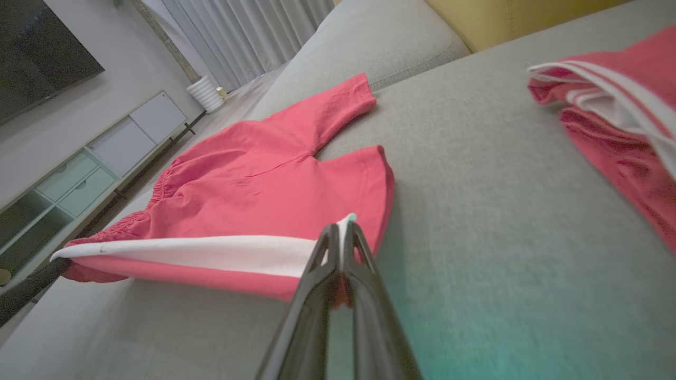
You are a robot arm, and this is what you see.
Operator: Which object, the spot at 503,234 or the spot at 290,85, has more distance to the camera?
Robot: the spot at 290,85
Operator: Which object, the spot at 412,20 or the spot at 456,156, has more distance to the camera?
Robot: the spot at 412,20
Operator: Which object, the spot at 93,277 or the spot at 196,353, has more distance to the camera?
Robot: the spot at 93,277
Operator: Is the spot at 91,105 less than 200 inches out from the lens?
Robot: yes
